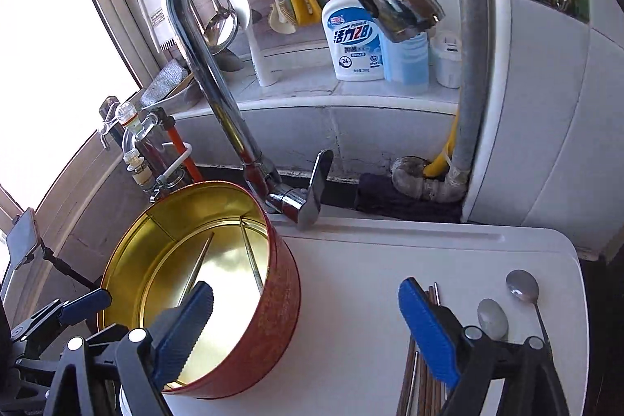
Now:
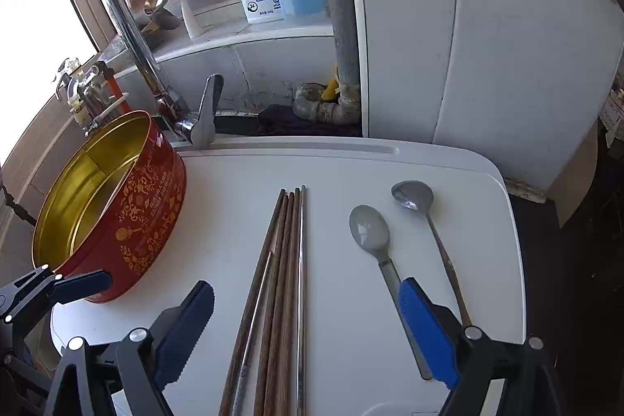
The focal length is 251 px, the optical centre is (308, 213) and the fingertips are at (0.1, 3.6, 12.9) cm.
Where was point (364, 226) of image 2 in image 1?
[490, 319]
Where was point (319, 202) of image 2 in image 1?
[449, 296]
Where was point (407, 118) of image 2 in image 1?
[508, 203]
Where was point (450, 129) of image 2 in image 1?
[541, 211]
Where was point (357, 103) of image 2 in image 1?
[464, 186]
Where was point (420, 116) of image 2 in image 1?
[518, 201]
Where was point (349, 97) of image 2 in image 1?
[459, 180]
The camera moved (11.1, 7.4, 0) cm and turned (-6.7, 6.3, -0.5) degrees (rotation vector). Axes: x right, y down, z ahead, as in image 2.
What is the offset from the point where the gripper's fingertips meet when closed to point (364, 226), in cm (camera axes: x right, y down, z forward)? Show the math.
Same point in image 1: (490, 319)
Lens distortion: too large to triangulate
Depth ≈ 21.7 cm
Right of the camera ≈ 5.0 cm
Down from the camera ≈ 1.2 cm
From the fingertips = (right, down, depth) - fingertips = (5.0, 1.2, 21.7) - (0.1, 3.6, 12.9) = (4.9, -2.4, 8.8) cm
Between the fingers? no
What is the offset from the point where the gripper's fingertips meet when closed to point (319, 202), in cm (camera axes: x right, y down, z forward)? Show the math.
Same point in image 1: (449, 296)
Lens distortion: too large to triangulate
Depth ≈ 24.2 cm
Right of the camera = (x - centre x) * depth / focal length = (319 - 308) * 24.2 / 251 = 1.1 cm
Down from the camera = (y - centre y) * depth / focal length = (202 - 213) * 24.2 / 251 = -1.1 cm
From the fingertips = (right, down, depth) - fingertips = (1.1, -1.1, 24.2) - (0.1, 3.6, 12.9) = (1.0, -4.7, 11.3) cm
Between the fingers? no
